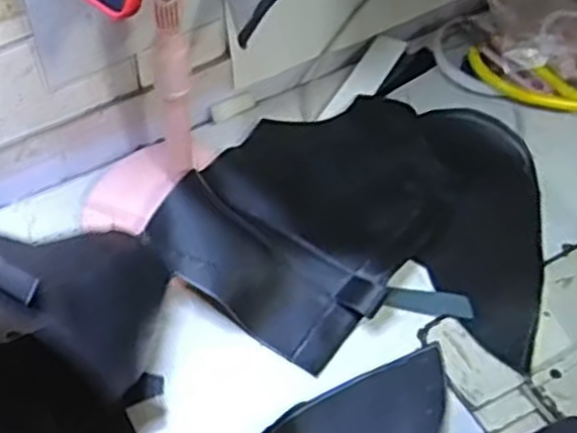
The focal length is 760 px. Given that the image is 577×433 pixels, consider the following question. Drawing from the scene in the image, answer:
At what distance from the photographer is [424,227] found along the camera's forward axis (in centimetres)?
57.4

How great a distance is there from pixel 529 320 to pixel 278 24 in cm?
29.6

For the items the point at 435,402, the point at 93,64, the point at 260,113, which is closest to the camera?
the point at 435,402

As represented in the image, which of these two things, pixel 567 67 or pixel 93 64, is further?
pixel 567 67

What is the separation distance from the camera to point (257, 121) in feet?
2.031

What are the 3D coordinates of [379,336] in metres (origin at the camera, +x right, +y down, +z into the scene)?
(0.060, 0.082, 0.529)

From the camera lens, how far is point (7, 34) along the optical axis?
1.589 feet

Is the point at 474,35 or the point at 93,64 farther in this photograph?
the point at 474,35

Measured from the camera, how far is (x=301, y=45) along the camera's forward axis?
0.647m

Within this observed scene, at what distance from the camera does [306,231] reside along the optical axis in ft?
1.802

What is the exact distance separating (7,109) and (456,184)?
0.337 meters

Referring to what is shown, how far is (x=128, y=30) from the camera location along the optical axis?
54.1 centimetres

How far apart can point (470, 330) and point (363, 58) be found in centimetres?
26.2

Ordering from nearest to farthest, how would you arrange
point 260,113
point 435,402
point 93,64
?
point 435,402 < point 93,64 < point 260,113

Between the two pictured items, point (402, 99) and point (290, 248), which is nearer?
point (290, 248)

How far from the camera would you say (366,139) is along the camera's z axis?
61.4 centimetres

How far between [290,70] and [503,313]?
0.265m

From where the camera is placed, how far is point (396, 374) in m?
0.501

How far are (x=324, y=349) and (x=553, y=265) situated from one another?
0.180 meters

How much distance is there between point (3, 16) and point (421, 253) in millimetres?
328

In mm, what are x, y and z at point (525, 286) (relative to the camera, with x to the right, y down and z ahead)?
(161, 50, 553)

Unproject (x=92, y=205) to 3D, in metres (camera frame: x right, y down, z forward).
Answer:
(-0.144, -0.008, 0.546)

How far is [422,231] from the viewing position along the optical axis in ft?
1.875
